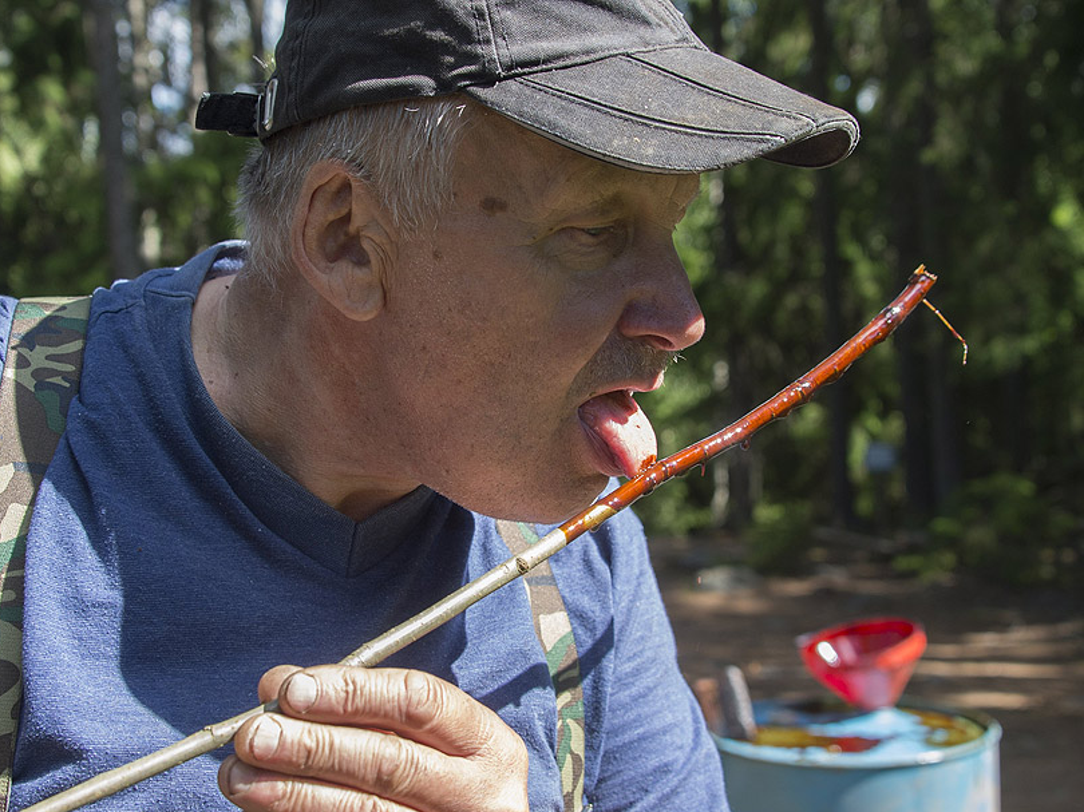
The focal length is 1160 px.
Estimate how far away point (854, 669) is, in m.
2.98
